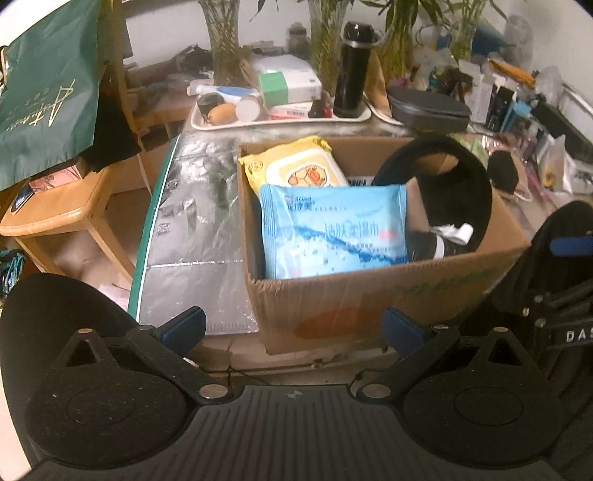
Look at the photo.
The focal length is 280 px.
Tell me which of the spot at (160, 70) and the spot at (410, 43) sits nearer to the lens. Answer in a sentence.
=> Of the spot at (160, 70) and the spot at (410, 43), the camera is closer to the spot at (410, 43).
Would the spot at (131, 189) be farther from the viewpoint than the spot at (173, 300)?
=> yes
How far does the camera sit from the spot at (339, 17)? Answer in a sentence.
=> The estimated depth of the spot at (339, 17) from the camera is 48.5 cm.
Range to the spot at (200, 183)? Answer in a sentence.
=> From the lens, the spot at (200, 183) is about 46.1 cm away.
Find the depth of the spot at (449, 83). Answer in a sentence.
=> Looking through the camera, the spot at (449, 83) is about 60.0 cm away.
